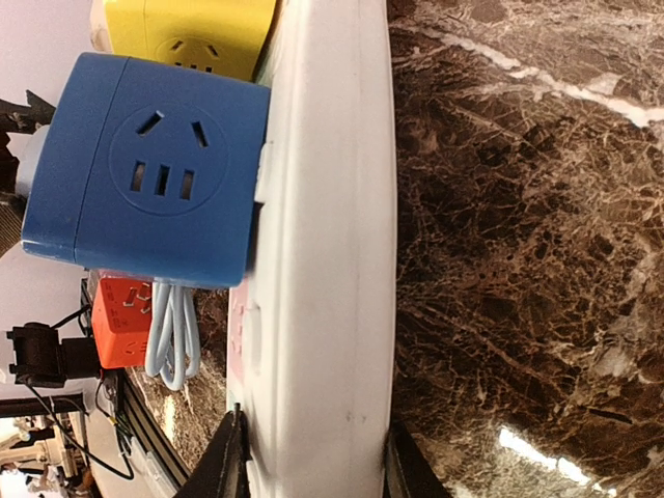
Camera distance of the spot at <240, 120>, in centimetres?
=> 8.9 centimetres
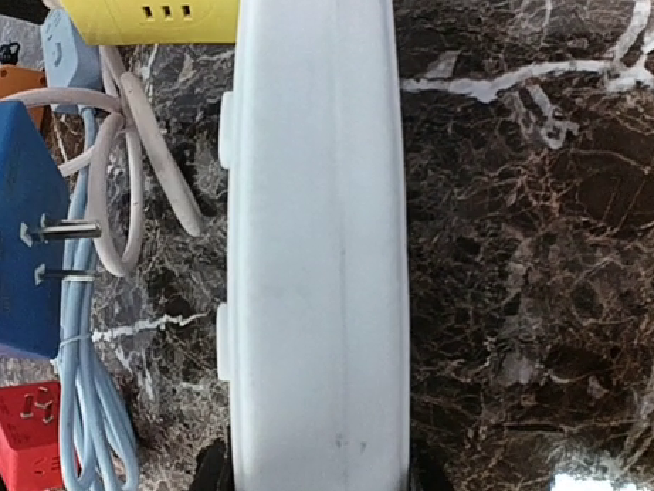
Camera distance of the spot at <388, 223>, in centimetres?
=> 8.0 centimetres
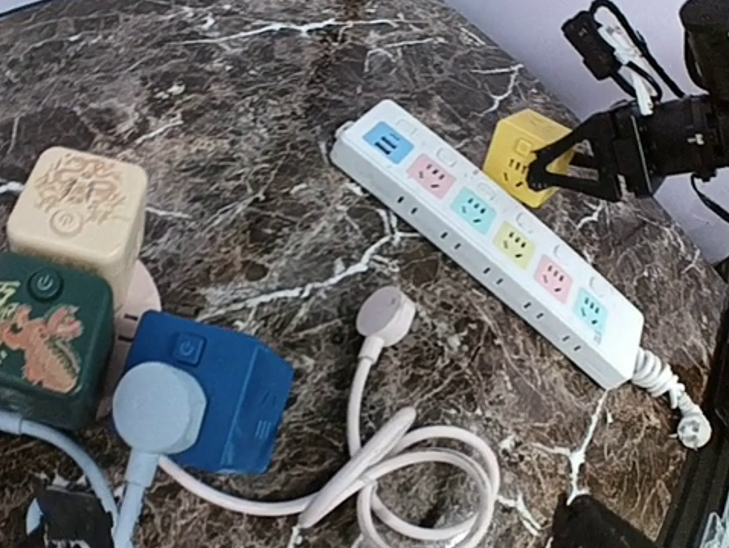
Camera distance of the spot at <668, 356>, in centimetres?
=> 46.1 centimetres
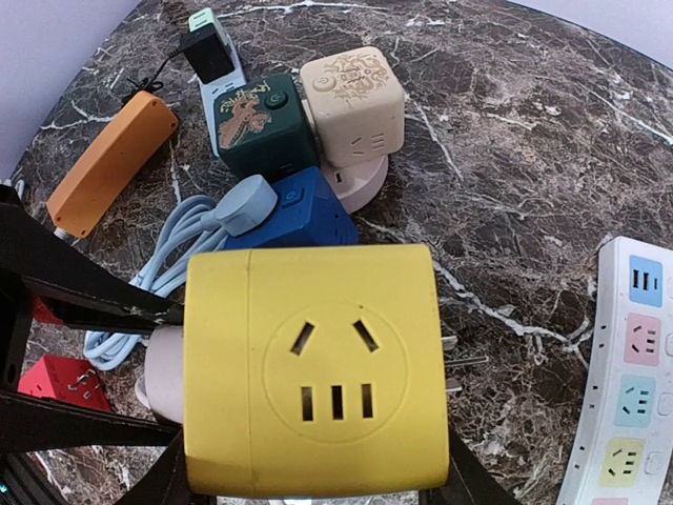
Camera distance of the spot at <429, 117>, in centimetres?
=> 28.7 centimetres
